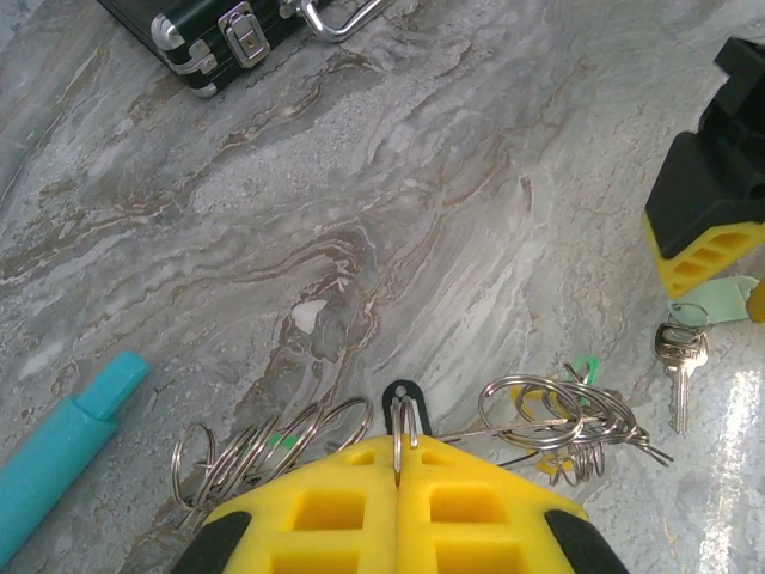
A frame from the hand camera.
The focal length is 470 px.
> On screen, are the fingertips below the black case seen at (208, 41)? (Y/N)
Y.
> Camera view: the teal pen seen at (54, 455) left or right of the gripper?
Left.
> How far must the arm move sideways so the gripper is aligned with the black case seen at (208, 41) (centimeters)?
Left by 12.8cm.
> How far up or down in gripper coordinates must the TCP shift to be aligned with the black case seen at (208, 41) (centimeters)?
Up by 8.7cm.
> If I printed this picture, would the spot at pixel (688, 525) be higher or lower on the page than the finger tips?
Lower.
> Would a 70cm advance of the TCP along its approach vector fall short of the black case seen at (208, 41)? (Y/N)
N.
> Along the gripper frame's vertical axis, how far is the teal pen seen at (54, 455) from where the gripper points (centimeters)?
Down by 11.1cm.
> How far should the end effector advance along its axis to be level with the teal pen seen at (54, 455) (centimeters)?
10.9cm.
